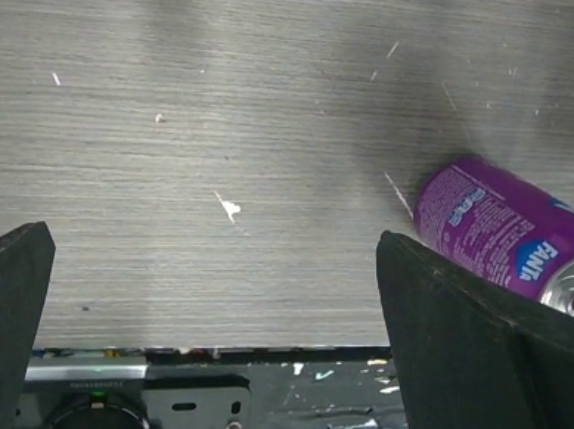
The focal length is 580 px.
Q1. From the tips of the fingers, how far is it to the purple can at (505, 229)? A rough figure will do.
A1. approximately 19 cm

